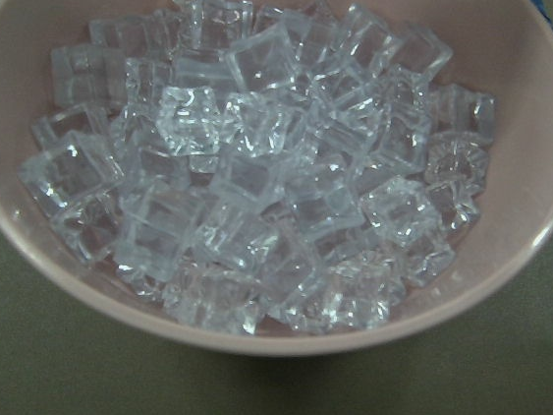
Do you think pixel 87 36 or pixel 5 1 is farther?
pixel 87 36

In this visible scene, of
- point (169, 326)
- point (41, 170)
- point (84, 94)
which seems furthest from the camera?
point (84, 94)

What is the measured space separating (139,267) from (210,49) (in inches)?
4.16

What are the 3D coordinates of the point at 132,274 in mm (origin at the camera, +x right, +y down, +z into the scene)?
(-49, 23, 157)

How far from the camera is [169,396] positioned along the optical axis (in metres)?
0.19

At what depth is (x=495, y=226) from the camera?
16.4 cm

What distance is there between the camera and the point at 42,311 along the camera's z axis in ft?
0.67

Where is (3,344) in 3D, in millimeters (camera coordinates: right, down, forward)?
(-117, 59, 198)

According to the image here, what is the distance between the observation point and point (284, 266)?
15.9 centimetres

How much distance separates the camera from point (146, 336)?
20.2 cm

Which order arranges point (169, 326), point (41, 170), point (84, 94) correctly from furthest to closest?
1. point (84, 94)
2. point (41, 170)
3. point (169, 326)

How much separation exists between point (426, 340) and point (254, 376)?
0.08 m

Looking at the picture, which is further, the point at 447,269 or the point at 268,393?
the point at 268,393

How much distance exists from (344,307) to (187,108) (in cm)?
9.3

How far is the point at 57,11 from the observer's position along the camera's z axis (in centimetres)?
18.7

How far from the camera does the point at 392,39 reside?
20.9 cm

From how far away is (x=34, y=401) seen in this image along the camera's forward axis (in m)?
0.19

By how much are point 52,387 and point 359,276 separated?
13.4 centimetres

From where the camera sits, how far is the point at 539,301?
0.22 metres

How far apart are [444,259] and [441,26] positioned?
0.11 m

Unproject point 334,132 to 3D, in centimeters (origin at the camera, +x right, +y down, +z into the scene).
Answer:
(2.4, -3.1, 18.5)

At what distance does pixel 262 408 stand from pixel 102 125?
13.2 cm
